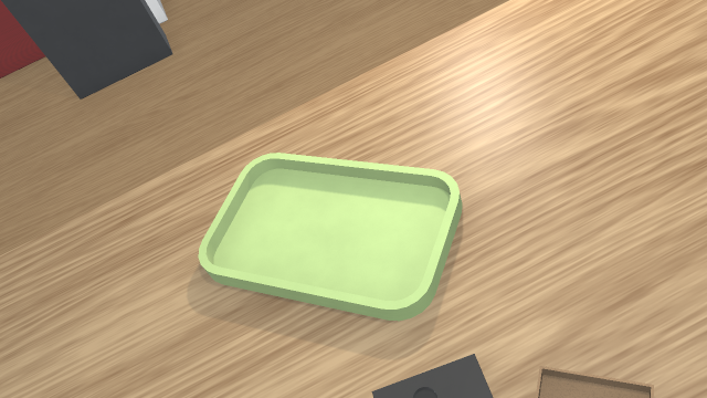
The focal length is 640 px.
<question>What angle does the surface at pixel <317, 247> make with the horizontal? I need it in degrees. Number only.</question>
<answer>0</answer>
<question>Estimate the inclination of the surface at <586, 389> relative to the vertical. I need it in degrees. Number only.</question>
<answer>90</answer>
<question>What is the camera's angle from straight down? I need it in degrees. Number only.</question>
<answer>42</answer>
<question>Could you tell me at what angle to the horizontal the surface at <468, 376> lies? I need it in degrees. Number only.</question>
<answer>0</answer>
